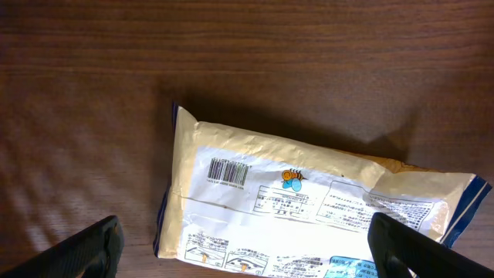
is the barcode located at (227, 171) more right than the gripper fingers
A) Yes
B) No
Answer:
B)
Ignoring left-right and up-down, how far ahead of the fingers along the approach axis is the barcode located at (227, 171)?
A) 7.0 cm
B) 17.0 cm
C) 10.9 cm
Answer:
A)
